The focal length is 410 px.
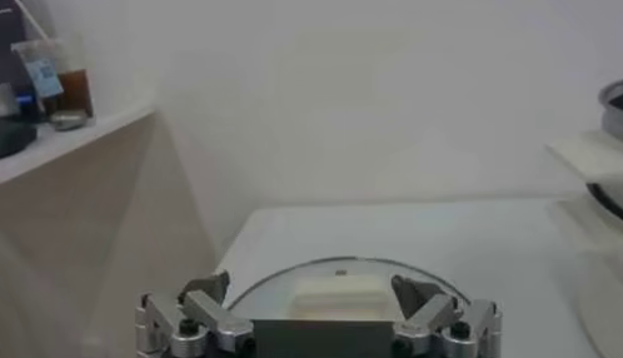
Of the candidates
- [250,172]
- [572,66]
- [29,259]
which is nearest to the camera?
[572,66]

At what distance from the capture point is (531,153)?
24.95 inches

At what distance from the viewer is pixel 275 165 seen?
720 mm

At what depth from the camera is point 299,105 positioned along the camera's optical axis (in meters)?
0.675

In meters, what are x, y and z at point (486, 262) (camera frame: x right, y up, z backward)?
(0.212, -0.101, -0.506)

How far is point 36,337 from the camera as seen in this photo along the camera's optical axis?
3.373ft

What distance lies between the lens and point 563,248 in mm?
511

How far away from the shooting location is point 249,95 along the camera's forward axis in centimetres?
68.6

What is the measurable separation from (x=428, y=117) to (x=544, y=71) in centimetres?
16.9

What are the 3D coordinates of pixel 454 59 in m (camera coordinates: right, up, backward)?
(0.209, 0.175, -0.608)

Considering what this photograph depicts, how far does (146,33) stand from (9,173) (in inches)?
13.20

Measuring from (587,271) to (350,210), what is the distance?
0.348 metres

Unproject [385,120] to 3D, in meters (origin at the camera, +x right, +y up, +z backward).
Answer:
(0.117, 0.092, -0.657)

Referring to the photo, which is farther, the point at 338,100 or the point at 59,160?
the point at 59,160

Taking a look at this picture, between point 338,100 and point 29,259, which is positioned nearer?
point 338,100

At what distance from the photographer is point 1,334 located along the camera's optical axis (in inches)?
41.63

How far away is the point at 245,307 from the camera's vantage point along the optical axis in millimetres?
467

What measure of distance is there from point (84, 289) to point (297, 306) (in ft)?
2.474

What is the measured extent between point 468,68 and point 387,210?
24.4 centimetres

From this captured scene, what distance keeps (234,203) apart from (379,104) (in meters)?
0.319

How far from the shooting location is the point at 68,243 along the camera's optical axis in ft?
2.910

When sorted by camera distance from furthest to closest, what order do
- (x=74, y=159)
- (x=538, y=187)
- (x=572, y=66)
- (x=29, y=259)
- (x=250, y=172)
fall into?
(x=29, y=259) → (x=74, y=159) → (x=250, y=172) → (x=538, y=187) → (x=572, y=66)

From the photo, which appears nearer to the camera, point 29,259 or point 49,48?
point 49,48
